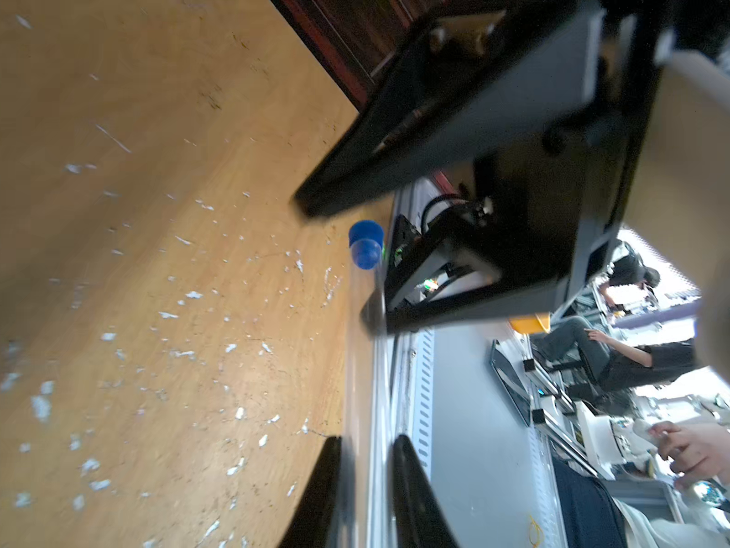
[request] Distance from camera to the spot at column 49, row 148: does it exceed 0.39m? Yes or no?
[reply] no
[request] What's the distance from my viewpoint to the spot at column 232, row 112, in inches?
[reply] Roughly 13.8in.
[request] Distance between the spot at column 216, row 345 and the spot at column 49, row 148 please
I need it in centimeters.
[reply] About 17.1cm.
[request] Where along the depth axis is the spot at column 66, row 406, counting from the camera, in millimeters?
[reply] I'd estimate 174mm.
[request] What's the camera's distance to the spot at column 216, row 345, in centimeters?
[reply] 24.9cm.
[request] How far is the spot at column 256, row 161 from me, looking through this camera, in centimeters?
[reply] Maybe 35.3cm.
